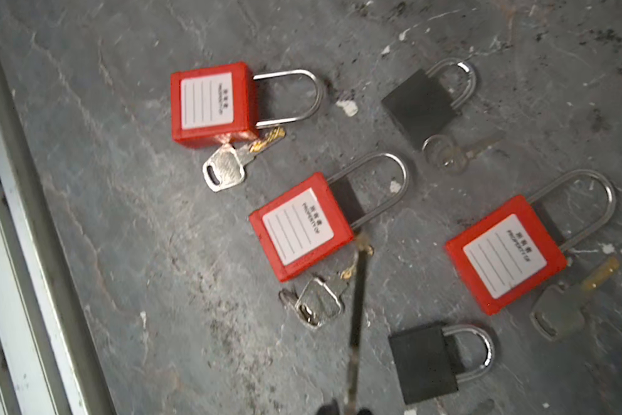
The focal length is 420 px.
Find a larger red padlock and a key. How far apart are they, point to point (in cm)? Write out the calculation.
Larger red padlock: pixel (214, 95), depth ≈ 23.6 cm
Key: pixel (226, 163), depth ≈ 25.0 cm
Gap across the image ≈ 3.5 cm
Depth gap = 25.0 - 23.6 = 1.4 cm
Distance = sqrt(gap across the image^2 + depth gap^2) = sqrt(3.5^2 + 1.4^2) = 3.8 cm
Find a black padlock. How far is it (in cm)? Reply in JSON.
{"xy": [427, 375], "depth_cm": 21.1}
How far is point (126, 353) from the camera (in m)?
0.243
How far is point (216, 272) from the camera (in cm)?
24.3
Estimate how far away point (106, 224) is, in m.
0.256
